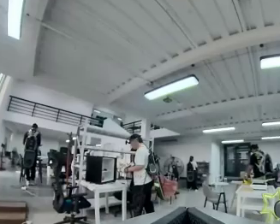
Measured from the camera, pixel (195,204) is 103.0 inches away.
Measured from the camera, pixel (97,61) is 96.7 inches away.
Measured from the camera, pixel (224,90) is 99.0 inches away.
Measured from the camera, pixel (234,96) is 102.5 inches away.
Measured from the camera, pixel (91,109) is 351.9 inches away.
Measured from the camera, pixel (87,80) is 121.6 inches away.
